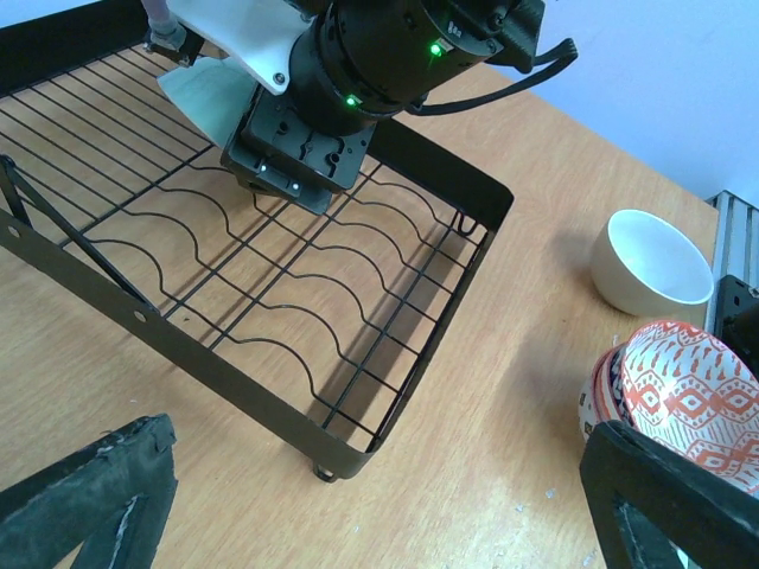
The depth of the dish rack at (312, 319) is 361 millimeters.
The gap between the jaw tips and the red-patterned bowl at (691, 396) is about 355 millimeters.
Relative to my fingers, the dish rack at (312, 319) is on my left.
